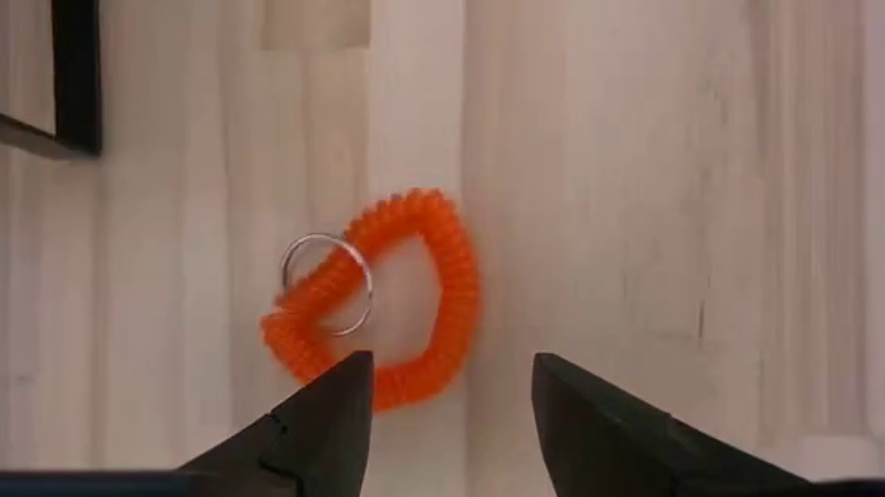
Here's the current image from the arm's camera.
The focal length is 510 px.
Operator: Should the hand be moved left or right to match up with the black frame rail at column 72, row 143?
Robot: Left
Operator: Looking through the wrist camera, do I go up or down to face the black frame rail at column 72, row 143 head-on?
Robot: Up
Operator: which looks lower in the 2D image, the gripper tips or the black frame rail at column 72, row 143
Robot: The gripper tips
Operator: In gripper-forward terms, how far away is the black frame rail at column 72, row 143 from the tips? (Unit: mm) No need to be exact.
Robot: 33 mm
